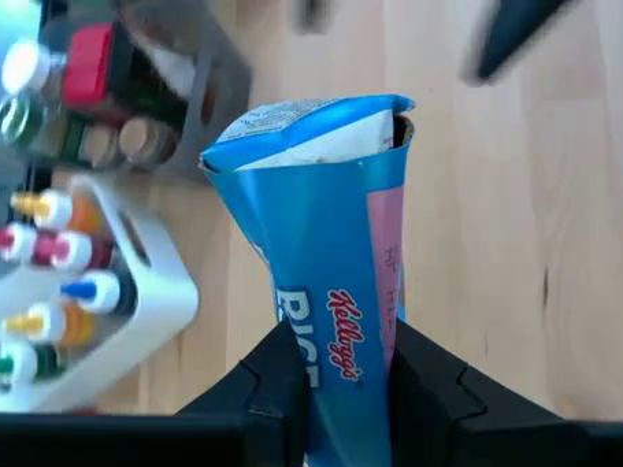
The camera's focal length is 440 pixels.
Input: Given a 10 millimetres finger opening, is the small bottle seen at <102, 292> too wide?
Output: yep
Input: If the robot picked up the small bottle seen at <102, 292>, which way would it have to carry it in the image to reach the tiny bottle seen at <62, 211>, down or up?
Output: up
Input: If we moved the tiny bottle seen at <62, 211> instead of the camera, which way sideways would it need to go to be horizontally centred in the photo?
Output: right
Input: which way would the small bottle seen at <102, 292> have to go, left or right, to be in the middle of the frame horizontally?
Output: right
